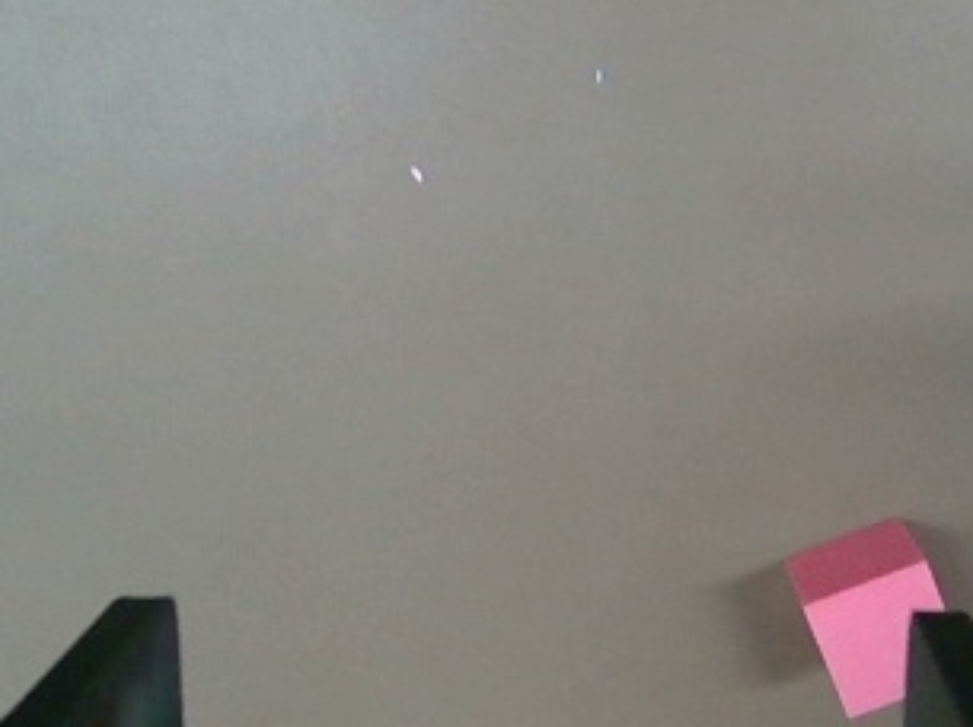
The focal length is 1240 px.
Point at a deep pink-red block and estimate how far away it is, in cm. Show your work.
Location: (869, 613)
Edges: (813, 642), (941, 591)
Span in pixels = sqrt((941 - 813)**2 + (642 - 591)**2) = 138 px
True span ~ 6.3 cm
Depth = focal length * true span / span in pixels = 1240 * 6.3 / 138 = 56.6 cm
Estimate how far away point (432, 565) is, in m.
0.62
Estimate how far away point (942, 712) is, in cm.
13.3
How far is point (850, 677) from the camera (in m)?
0.57
